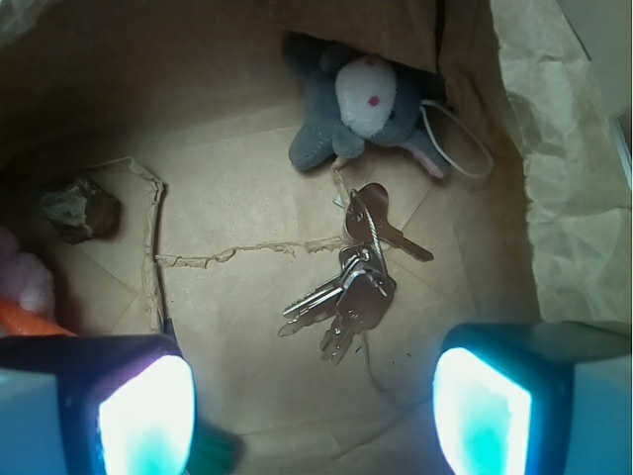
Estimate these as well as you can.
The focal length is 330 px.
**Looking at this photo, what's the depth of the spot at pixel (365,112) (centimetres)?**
13.3cm

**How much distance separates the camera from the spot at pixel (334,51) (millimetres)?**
131mm

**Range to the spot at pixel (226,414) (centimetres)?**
16.0cm

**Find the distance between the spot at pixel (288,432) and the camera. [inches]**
6.2in

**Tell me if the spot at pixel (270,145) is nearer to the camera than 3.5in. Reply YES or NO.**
NO

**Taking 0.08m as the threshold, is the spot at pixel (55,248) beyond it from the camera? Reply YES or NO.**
YES

